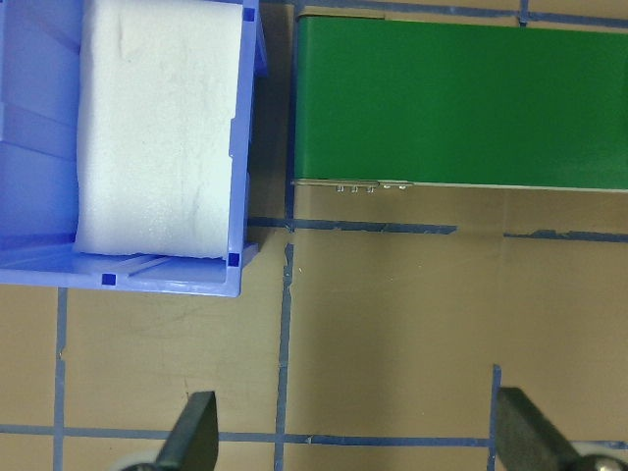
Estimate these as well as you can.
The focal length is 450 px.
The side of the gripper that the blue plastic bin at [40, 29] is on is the left.
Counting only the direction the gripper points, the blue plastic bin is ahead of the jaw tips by 0.25 m.
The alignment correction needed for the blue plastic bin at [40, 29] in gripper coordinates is 0.25 m left and 0.21 m up.
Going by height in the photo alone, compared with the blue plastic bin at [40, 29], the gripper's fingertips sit lower.
